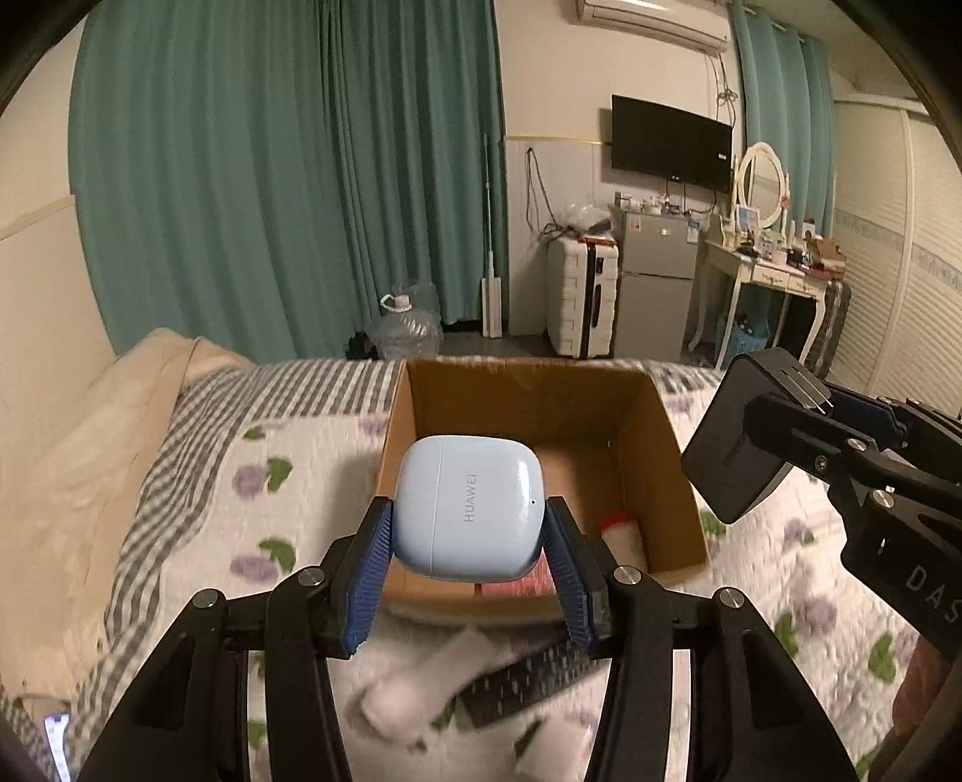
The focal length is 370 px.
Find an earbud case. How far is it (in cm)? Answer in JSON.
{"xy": [469, 509], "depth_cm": 10.9}
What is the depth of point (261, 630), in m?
0.061
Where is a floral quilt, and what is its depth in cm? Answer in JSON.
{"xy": [289, 482], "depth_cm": 34.6}
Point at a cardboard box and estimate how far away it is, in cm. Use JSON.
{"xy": [674, 458], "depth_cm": 25.9}
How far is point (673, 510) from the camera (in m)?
0.251
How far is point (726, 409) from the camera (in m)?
0.119
